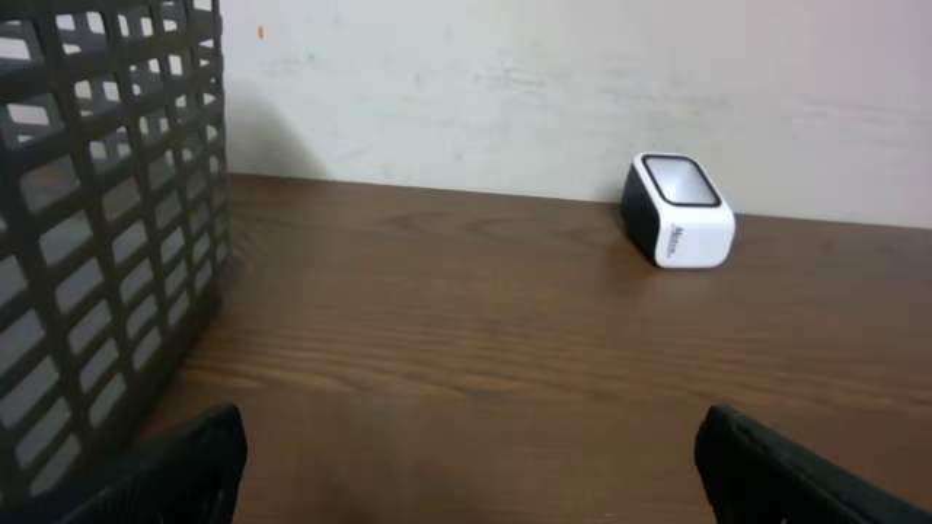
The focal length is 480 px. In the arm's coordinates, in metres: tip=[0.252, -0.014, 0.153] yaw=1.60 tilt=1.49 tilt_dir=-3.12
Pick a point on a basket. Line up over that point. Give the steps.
Basket: at (114, 219)
Where the gripper would land: below the picture
Gap right in the picture ≈ -0.160 m
Gap up in the picture ≈ 0.131 m
Picture right, in the arm's axes = (cos(yaw), sin(yaw)) = (cos(1.60), sin(1.60)) = (-0.029, 1.000)
Picture up, in the arm's axes = (-sin(yaw), cos(yaw)) = (-1.000, -0.029)
Move = gap right × picture right + gap up × picture up = -0.160 × (-0.029, 1.000) + 0.131 × (-1.000, -0.029) = (-0.126, -0.164) m
Goal = tip + move = (0.252, -0.014) + (-0.126, -0.164) = (0.126, -0.178) m
Distance to move = √((-0.126)² + (-0.164)²) = 0.207 m
Lined up before moving (within 0.02 m)? 0.207 ≥ 0.02, so no
